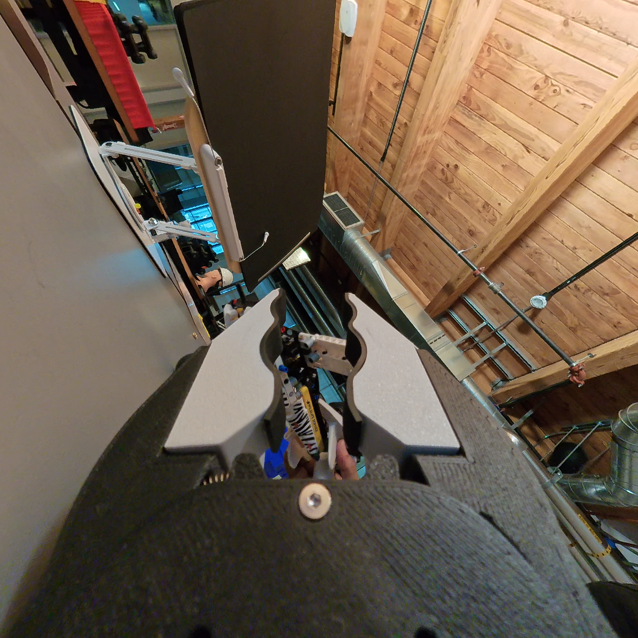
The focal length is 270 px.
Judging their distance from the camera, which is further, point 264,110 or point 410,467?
point 264,110

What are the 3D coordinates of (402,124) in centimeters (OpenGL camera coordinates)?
(96.1, 222.9, -306.7)

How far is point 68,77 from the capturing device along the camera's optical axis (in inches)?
100.50

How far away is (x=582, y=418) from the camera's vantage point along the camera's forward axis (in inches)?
107.26

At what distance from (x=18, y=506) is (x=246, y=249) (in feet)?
1.68

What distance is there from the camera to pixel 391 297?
125.87 inches

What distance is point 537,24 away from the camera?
1.84 metres

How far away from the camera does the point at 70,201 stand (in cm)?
19.4

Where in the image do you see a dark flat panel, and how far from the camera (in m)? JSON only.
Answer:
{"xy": [259, 138], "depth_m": 0.416}

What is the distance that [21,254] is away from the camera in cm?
10.8

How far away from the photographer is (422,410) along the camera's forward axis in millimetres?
72

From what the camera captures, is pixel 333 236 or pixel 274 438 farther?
pixel 333 236

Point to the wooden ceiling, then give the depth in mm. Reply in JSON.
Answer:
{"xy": [483, 138], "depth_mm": 2412}

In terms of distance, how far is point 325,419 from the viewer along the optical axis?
0.32 m

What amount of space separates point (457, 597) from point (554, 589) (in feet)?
0.06

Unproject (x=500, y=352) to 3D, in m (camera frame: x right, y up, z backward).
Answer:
(2.185, -0.401, -3.214)

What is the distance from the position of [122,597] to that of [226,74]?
445 millimetres

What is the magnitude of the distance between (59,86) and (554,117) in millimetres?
2865

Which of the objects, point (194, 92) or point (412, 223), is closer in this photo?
point (194, 92)
